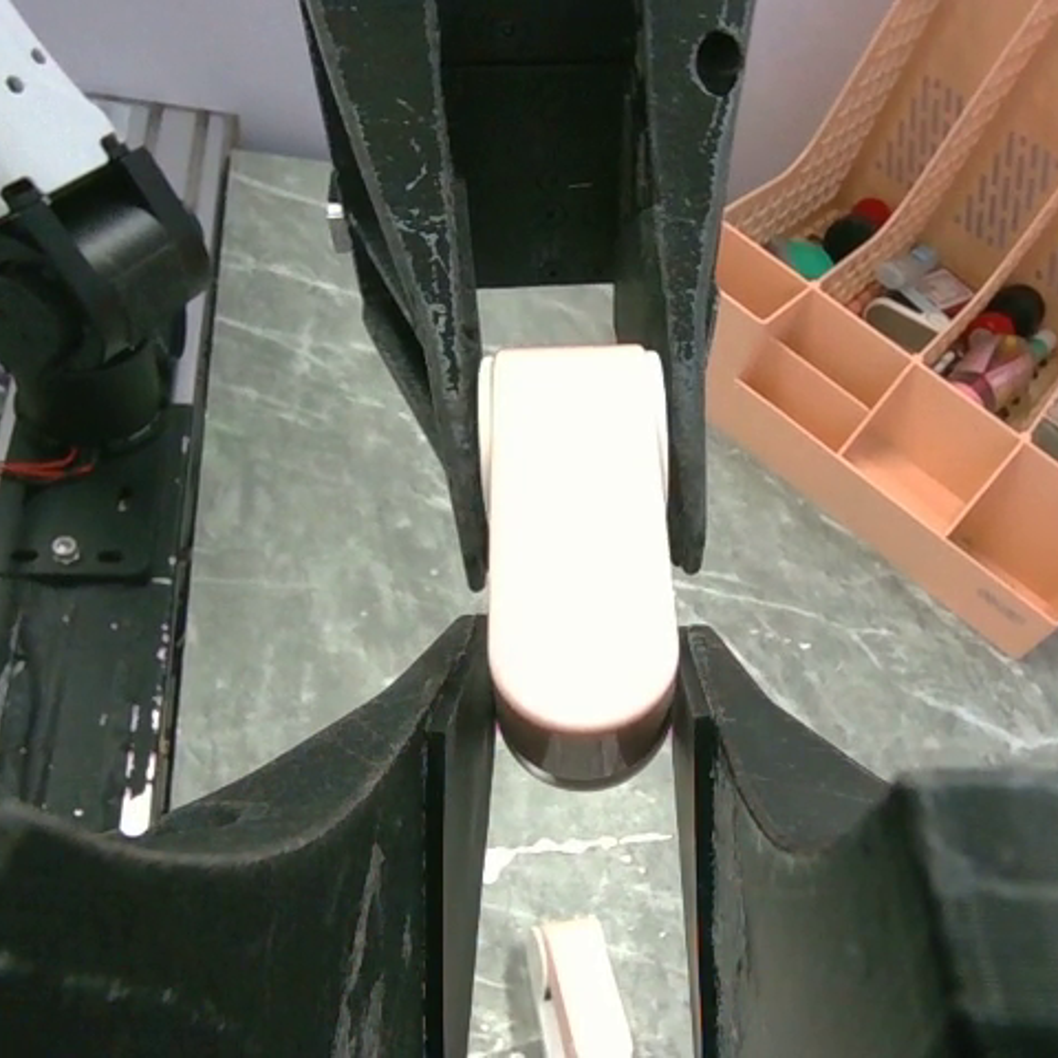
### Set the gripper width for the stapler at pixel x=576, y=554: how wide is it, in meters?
0.022 m

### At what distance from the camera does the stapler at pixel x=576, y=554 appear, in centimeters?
11.7 cm

